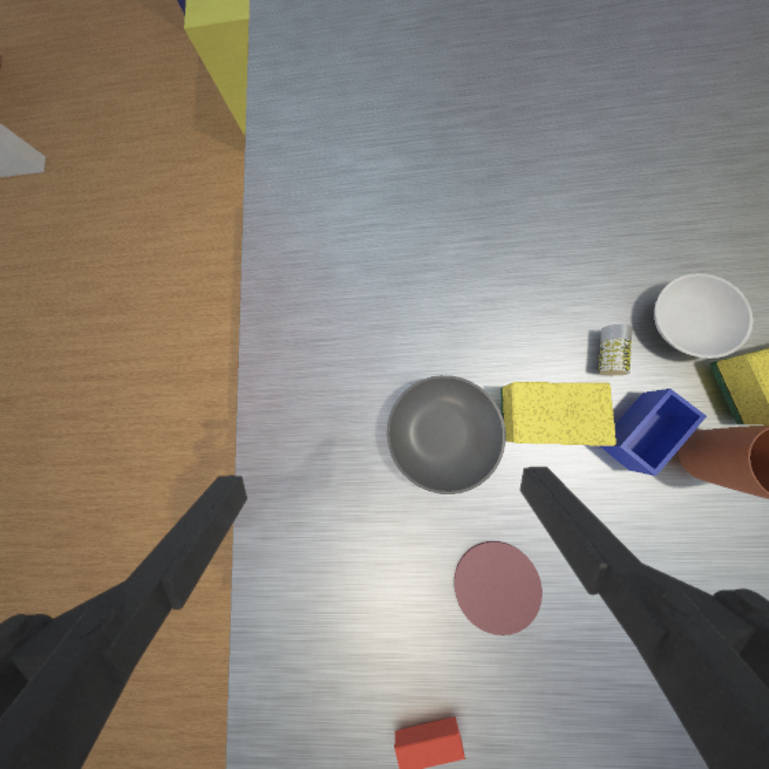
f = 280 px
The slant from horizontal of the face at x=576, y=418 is 0 degrees.
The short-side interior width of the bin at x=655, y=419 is 0.031 metres.
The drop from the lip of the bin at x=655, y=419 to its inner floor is 0.028 metres.
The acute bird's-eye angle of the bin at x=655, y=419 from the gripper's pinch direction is 45 degrees.
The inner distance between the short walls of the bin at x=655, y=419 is 0.068 metres.
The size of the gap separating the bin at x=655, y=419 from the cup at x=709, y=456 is 0.015 metres.
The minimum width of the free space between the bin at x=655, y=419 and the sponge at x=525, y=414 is 0.006 metres.
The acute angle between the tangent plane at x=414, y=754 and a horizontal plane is 0 degrees.
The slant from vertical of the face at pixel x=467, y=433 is 87 degrees.
